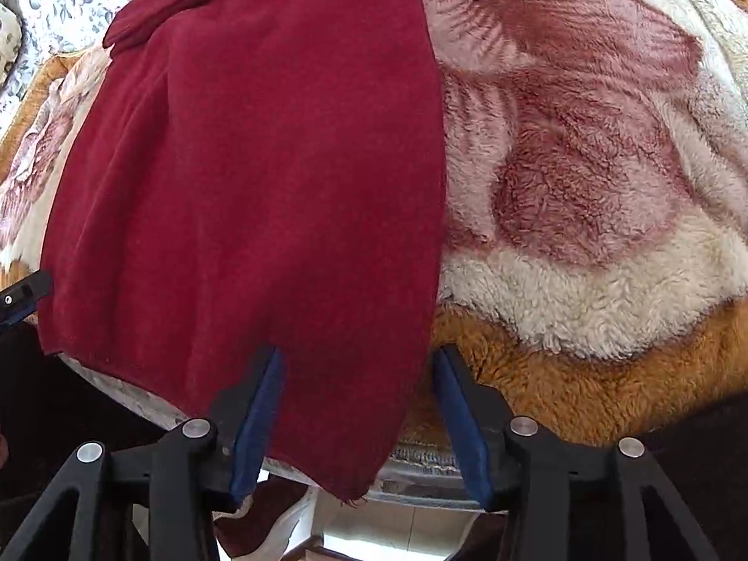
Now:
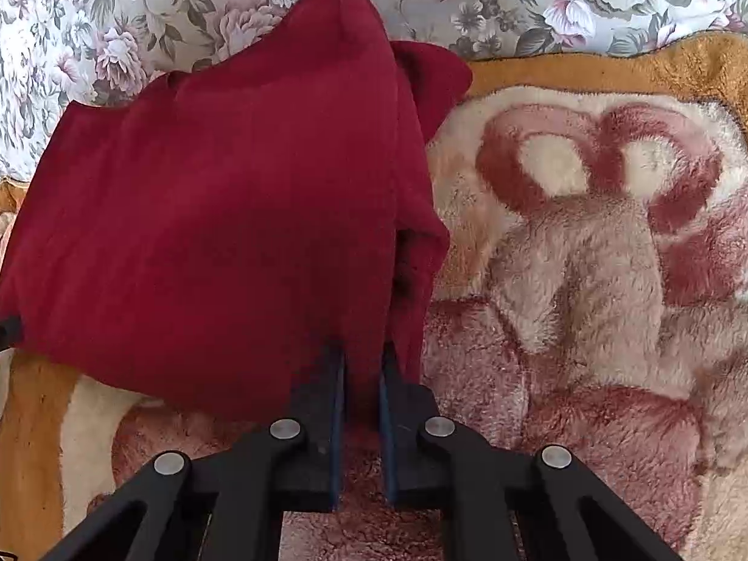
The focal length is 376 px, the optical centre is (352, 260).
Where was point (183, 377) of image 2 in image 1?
out of view
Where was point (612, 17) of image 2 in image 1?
out of view
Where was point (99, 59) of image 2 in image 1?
out of view
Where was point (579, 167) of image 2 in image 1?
out of view
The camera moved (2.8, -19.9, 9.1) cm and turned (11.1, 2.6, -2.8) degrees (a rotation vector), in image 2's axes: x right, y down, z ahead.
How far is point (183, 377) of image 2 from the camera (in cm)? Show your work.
Same point in image 1: out of view, so can't triangulate
Depth by eye ≈ 13.7 cm
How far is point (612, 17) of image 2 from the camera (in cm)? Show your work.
Same point in image 1: out of view, so can't triangulate
Depth by eye ≈ 16.6 cm
